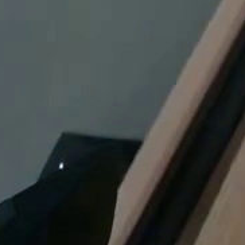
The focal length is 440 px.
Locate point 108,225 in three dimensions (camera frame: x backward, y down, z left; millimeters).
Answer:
(-100, 23, 3)

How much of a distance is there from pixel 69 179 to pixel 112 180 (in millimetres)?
17

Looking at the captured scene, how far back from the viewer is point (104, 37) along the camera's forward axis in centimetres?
116.8

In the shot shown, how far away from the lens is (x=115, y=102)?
44.58 inches

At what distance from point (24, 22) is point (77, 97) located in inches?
10.91

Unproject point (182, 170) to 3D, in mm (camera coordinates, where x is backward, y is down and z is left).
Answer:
(-206, 22, -29)

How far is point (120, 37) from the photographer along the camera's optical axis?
1.15m

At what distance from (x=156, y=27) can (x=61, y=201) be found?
108.3 centimetres

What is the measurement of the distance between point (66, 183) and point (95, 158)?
1.5cm

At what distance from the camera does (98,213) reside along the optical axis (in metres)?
0.09

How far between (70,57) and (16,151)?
0.28 metres

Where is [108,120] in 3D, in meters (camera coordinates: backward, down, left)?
(-1.132, -0.006, 0.031)

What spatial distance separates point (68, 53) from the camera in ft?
3.93

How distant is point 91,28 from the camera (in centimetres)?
118.6

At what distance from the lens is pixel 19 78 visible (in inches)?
48.65

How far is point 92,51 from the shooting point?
3.853 feet

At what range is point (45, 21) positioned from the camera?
1238 millimetres

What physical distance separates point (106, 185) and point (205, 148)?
0.364ft

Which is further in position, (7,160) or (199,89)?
(7,160)
